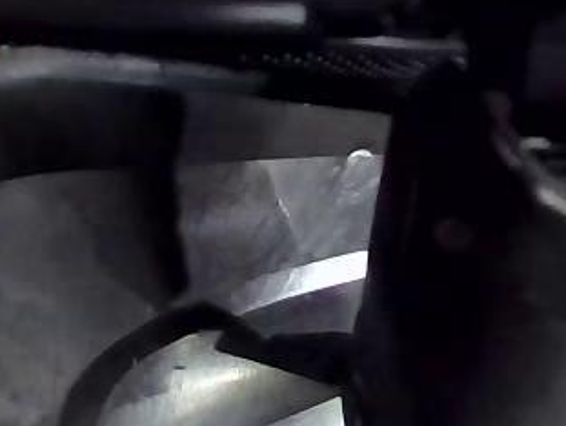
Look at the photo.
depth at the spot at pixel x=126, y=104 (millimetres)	101
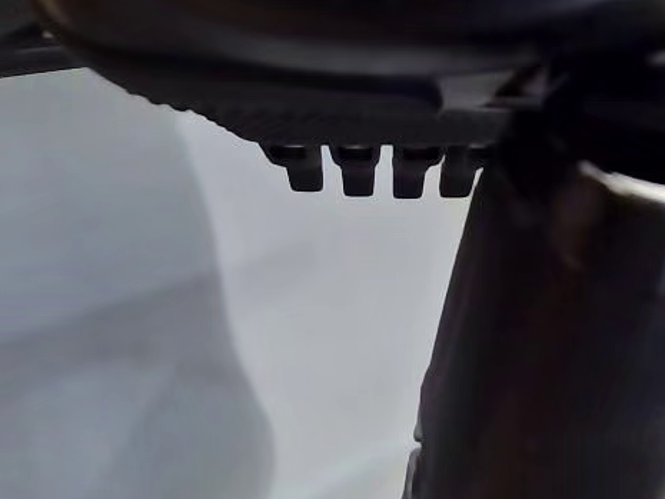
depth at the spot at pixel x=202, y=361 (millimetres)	736
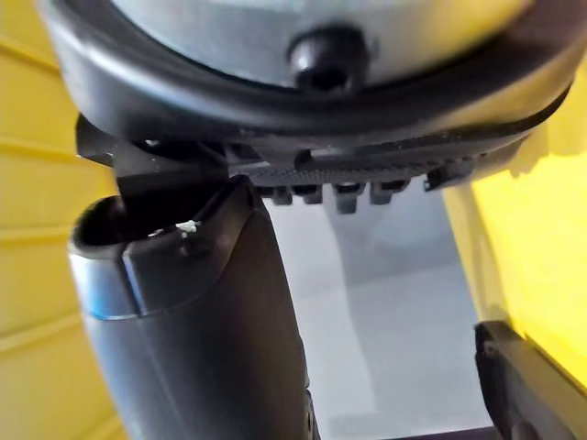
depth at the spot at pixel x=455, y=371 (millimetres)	152
